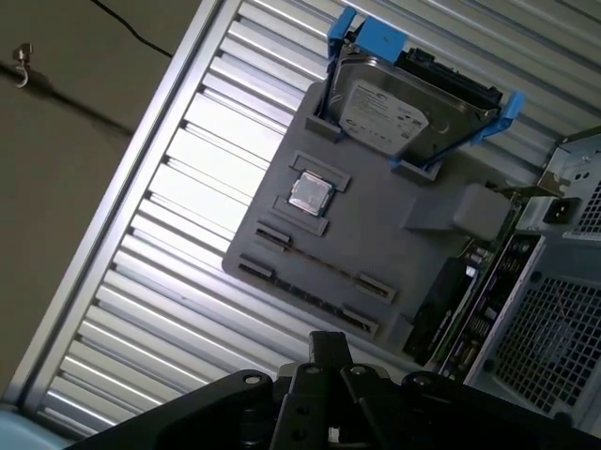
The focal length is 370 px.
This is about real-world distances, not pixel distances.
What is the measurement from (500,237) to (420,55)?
0.498 ft

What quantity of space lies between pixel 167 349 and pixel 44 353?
0.408 ft

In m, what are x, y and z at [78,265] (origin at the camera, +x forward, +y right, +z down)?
(0.361, -0.218, 0.036)

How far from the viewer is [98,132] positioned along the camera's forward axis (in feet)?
3.23

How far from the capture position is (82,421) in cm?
36.8

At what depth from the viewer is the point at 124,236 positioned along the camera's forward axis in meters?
0.37

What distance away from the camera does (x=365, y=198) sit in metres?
0.36

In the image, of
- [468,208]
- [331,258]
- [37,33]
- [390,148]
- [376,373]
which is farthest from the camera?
[37,33]

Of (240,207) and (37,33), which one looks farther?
(37,33)

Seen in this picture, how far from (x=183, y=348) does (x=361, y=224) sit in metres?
0.21

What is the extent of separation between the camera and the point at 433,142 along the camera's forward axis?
0.28m

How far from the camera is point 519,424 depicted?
8.3 cm

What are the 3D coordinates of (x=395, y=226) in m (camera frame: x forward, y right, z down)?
(0.358, 0.091, -0.003)

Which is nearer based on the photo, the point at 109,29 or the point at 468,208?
the point at 468,208

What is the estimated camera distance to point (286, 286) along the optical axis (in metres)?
0.36

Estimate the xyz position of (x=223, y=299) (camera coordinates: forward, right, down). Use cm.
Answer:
(36.7, -7.7, 6.9)

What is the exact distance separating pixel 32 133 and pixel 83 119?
0.14m

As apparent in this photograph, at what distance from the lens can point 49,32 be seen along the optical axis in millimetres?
980

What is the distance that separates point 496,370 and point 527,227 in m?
0.15

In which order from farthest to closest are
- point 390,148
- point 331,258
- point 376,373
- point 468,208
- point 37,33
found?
1. point 37,33
2. point 331,258
3. point 390,148
4. point 468,208
5. point 376,373

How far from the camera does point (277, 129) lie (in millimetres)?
365

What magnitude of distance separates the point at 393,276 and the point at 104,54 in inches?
39.91

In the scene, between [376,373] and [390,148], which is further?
[390,148]
